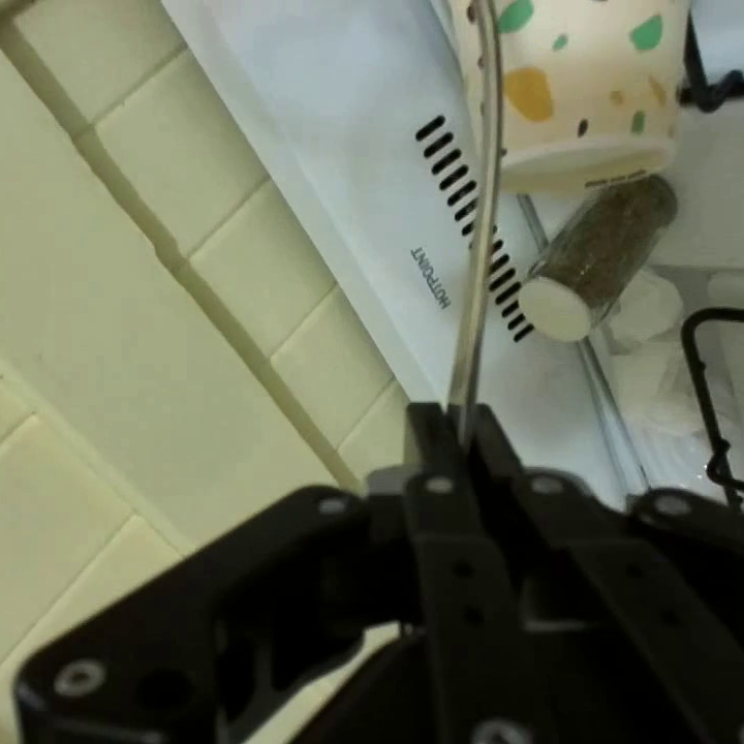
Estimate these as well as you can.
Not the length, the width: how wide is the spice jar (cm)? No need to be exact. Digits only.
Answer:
4
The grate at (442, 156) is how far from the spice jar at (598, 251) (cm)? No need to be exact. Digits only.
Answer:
10
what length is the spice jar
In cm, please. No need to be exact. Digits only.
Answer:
10
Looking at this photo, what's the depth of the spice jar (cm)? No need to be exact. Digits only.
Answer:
36
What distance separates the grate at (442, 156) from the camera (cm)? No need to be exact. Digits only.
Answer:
41
